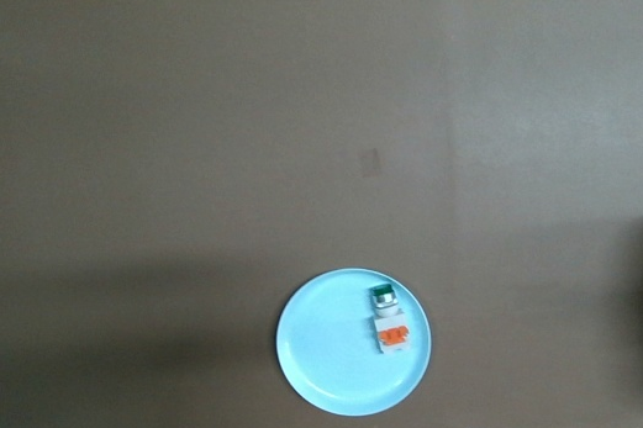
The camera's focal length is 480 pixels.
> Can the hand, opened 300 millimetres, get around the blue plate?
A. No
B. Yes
B.
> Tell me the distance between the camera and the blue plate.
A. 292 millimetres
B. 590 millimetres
B.
